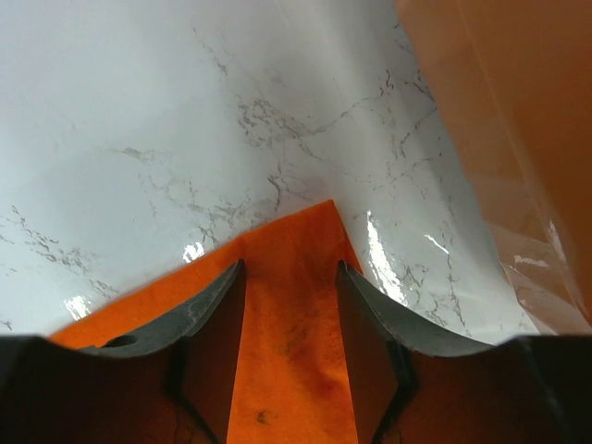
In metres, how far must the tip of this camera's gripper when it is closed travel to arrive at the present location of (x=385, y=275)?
0.04

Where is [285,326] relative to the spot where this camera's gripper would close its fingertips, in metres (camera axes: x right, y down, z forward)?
(-0.002, 0.025, 0.010)

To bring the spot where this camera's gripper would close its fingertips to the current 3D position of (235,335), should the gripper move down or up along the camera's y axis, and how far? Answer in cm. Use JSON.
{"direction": "down", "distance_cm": 1.8}

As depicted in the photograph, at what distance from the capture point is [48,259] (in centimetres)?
15.6

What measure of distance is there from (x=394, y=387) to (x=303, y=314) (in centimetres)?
9.3

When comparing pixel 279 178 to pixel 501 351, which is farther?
pixel 279 178

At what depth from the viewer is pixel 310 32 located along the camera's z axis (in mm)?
135

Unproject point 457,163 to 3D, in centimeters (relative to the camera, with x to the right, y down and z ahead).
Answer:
(6.5, -2.4, 14.3)

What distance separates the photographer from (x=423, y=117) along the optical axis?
0.14m

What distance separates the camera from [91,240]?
154mm

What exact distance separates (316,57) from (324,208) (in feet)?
0.19

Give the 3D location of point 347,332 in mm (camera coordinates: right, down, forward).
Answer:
(18, 37, 123)

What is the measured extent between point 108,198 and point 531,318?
179 mm

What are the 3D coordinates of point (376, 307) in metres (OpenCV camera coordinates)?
(0.022, 0.023, 0.097)

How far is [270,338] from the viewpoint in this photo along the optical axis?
0.522 ft

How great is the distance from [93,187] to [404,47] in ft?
0.45

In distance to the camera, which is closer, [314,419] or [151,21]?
[151,21]

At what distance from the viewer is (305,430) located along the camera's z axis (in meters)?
0.17

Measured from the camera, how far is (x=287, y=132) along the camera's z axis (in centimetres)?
14.2

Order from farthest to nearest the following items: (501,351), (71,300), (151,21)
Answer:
1. (71,300)
2. (151,21)
3. (501,351)

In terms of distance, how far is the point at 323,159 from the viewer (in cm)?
14.4

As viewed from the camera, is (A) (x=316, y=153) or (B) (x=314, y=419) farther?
(B) (x=314, y=419)

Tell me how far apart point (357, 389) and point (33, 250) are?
14.6 centimetres

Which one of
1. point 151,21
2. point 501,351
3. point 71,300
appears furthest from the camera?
point 71,300

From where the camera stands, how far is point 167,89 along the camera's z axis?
0.460 feet

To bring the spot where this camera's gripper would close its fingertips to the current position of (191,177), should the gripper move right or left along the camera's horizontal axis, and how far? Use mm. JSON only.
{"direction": "left", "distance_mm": 40}

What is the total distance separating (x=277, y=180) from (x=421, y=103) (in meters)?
0.06
